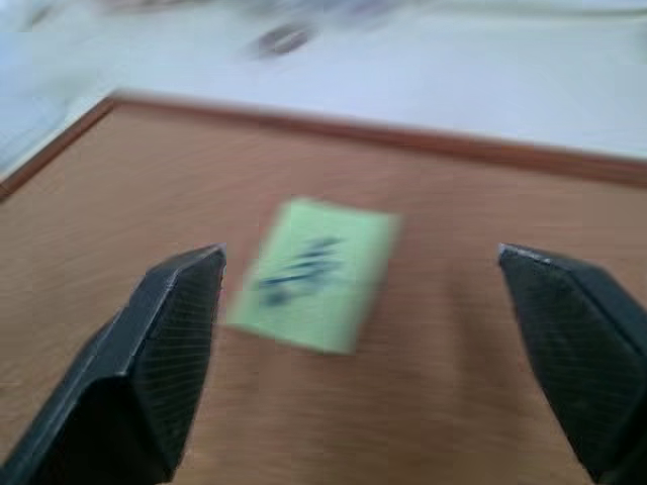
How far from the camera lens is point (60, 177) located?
28.1cm

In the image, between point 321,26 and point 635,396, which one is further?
point 321,26

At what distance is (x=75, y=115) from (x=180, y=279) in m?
0.36

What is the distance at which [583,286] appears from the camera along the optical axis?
7.0cm

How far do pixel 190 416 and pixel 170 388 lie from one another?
1.1 cm

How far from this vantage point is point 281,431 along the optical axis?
0.428 feet

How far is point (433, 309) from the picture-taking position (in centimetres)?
15.1

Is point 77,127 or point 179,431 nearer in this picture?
point 179,431

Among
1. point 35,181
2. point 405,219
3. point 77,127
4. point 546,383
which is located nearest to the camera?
point 546,383

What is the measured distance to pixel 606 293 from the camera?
67mm

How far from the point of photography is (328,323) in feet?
0.51

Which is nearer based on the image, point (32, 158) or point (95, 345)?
point (95, 345)

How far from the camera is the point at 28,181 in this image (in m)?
0.29

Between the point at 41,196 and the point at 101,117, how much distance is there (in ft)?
0.30

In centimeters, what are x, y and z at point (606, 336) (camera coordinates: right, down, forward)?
(4.6, 1.5, 6.3)

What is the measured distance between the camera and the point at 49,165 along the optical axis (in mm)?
295

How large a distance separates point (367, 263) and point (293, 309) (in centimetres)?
3.8

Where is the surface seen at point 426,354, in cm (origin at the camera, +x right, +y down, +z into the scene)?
(3.8, 4.0, 14.1)

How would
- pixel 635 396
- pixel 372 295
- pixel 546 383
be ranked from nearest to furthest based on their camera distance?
pixel 635 396 < pixel 546 383 < pixel 372 295

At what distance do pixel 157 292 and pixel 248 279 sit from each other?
11.2 centimetres

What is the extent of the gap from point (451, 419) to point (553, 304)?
6.2 centimetres

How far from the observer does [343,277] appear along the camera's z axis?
0.558ft

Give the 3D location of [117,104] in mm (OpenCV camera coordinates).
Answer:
(-172, -117, 336)
